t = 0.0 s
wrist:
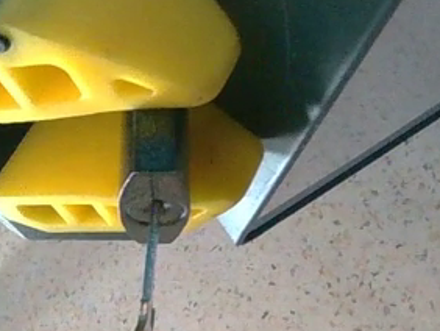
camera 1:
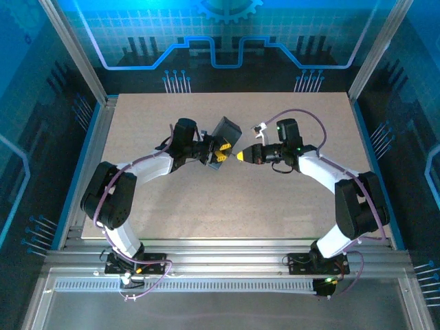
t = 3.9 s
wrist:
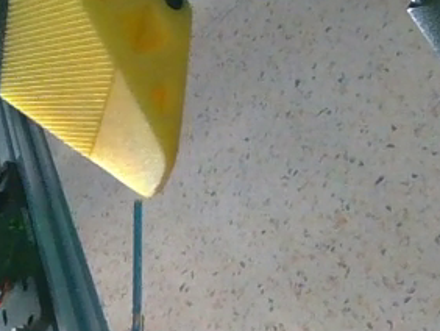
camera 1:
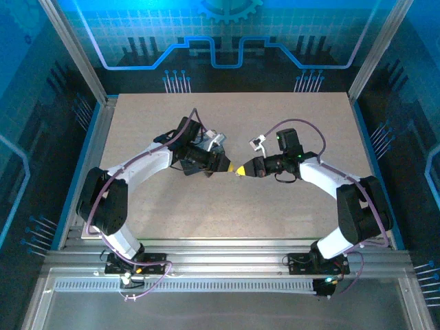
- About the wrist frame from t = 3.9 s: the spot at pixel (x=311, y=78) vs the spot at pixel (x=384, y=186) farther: The spot at pixel (x=311, y=78)
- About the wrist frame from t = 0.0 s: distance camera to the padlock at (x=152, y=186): 109 mm
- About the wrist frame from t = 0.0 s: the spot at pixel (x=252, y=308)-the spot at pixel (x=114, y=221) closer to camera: The spot at pixel (x=114, y=221)
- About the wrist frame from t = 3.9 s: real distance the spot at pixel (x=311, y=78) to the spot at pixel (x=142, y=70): 195 mm
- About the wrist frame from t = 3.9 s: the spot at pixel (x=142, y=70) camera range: 117 mm
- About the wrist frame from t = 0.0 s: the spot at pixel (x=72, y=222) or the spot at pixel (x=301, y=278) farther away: The spot at pixel (x=301, y=278)
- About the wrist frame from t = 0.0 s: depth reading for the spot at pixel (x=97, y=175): 131 mm
